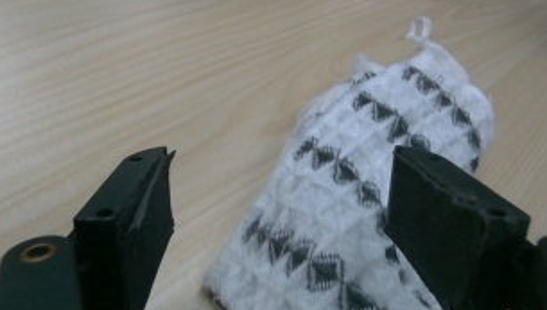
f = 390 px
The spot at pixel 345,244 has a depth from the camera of 11 centimeters.
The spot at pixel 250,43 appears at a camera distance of 24 centimeters.
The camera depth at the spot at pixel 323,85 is 23 centimeters.
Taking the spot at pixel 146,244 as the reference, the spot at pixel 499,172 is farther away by 13 centimeters.
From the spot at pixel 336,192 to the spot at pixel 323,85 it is 12 centimeters.
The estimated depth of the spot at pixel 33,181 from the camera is 14 centimeters.
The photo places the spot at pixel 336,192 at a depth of 13 centimeters.
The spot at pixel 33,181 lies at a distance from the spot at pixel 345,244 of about 12 centimeters.
